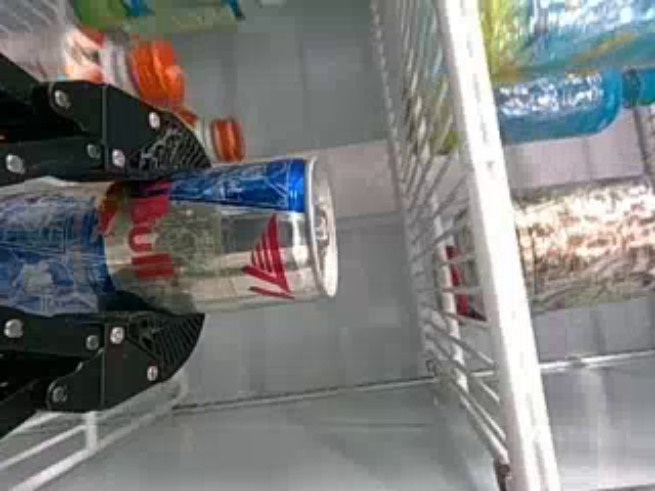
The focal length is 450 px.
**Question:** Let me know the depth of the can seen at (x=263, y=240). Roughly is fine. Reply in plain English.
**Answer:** Roughly 14 cm.

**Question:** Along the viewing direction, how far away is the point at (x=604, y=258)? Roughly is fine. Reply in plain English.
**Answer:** I'd say 20 cm.

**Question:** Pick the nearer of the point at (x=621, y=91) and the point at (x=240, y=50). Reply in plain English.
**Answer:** The point at (x=621, y=91) is the nearer one.

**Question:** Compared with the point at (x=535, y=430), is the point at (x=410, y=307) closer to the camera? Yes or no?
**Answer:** No

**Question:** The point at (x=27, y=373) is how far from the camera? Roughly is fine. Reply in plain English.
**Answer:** Approximately 12 cm.

